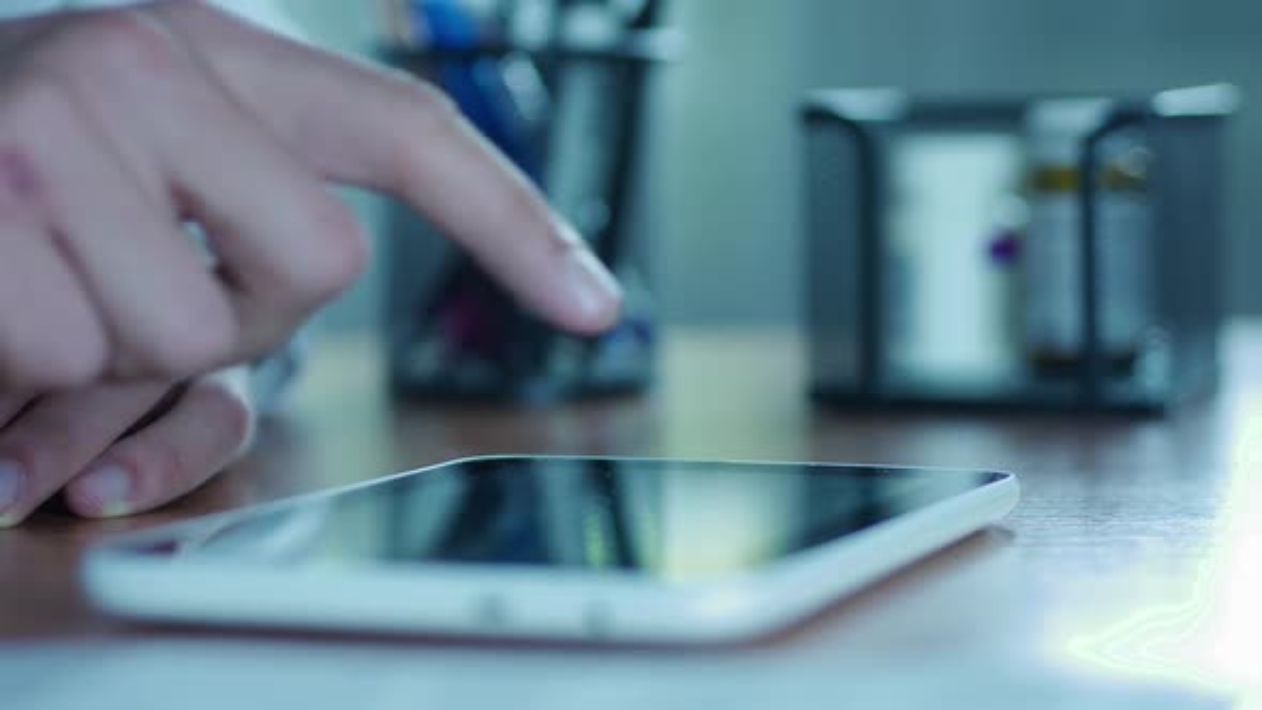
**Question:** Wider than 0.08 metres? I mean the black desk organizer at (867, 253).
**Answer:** yes

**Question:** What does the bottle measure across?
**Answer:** The physical width of the bottle comes out to 0.040 metres.

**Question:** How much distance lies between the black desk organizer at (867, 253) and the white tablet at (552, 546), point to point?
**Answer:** The estimated distance from the white tablet at (552, 546) to the black desk organizer at (867, 253) is 0.455 metres.

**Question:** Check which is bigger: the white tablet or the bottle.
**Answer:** By real-world size, the winner out of the white tablet and the bottle is the white tablet.

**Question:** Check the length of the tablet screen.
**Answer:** Based on the photo, the length of the tablet screen is estimated at 0.167 metres.

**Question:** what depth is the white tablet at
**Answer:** The depth of the white tablet is 0.479 metres.

